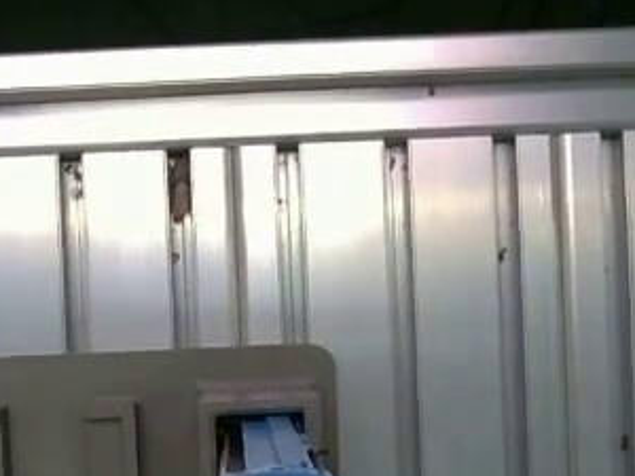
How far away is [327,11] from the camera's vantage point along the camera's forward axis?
1.16 meters

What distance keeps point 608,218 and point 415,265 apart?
7.4 centimetres

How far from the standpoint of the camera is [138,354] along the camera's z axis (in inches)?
11.62

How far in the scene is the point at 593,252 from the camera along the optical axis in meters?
0.32

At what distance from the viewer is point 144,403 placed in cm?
29.2

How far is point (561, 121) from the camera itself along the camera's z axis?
1.054 feet

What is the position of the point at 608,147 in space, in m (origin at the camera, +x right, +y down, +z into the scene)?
(0.107, -0.033, 0.325)

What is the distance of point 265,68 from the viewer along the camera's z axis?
12.30 inches

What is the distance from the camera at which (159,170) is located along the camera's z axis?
0.31m

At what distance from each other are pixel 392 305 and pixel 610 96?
0.365 ft

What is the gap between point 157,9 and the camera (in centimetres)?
114.0

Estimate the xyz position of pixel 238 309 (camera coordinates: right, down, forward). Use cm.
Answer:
(-2.9, 2.7, 30.8)

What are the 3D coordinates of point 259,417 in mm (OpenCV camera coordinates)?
(-18, 57, 262)

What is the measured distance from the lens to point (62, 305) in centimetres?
30.1

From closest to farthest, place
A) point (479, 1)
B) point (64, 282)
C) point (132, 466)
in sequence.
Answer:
1. point (132, 466)
2. point (64, 282)
3. point (479, 1)

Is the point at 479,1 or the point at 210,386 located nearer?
the point at 210,386

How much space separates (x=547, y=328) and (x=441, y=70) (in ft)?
0.34

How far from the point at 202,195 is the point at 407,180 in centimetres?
7.6

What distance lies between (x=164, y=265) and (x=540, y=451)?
0.15 meters

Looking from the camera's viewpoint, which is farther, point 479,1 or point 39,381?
point 479,1

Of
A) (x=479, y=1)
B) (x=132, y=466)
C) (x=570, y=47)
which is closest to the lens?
(x=132, y=466)

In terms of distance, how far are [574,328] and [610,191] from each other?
53 mm

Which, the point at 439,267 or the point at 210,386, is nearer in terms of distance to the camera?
the point at 210,386
